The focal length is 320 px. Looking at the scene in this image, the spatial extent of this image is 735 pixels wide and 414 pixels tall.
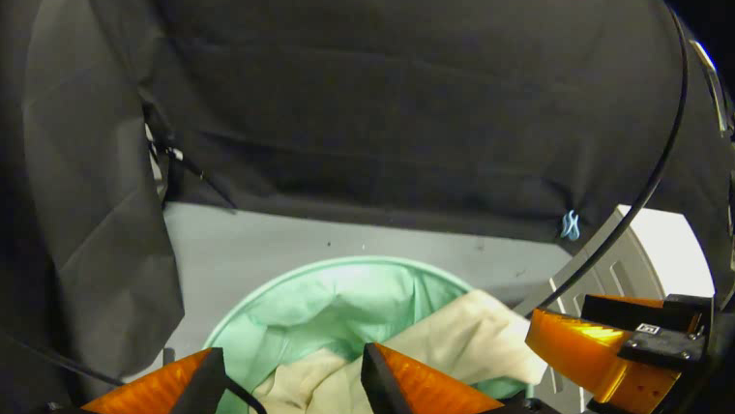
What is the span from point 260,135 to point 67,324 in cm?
78.4

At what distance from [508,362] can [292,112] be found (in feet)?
2.661

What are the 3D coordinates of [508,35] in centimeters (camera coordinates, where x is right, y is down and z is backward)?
(41.6, -51.4, -65.1)

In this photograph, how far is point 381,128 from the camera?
0.875 metres

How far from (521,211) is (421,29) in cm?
72.8

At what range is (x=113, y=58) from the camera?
1.518 feet

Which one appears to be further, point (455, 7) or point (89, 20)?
point (455, 7)

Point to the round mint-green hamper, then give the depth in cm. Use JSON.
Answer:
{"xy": [292, 321], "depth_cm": 35.4}

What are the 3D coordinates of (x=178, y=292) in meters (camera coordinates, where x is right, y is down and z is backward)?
(-0.517, 0.275, -0.713)

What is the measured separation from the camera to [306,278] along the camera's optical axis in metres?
0.346

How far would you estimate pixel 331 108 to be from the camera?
81.7 centimetres

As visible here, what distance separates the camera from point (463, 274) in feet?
3.309

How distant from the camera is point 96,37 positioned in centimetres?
38.5

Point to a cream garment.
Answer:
(341, 394)

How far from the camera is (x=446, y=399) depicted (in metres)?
0.090

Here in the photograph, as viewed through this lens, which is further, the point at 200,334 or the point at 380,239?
the point at 380,239

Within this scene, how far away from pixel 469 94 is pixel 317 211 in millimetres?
643

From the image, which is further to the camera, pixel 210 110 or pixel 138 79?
pixel 210 110

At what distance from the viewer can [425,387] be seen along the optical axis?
10.1 cm
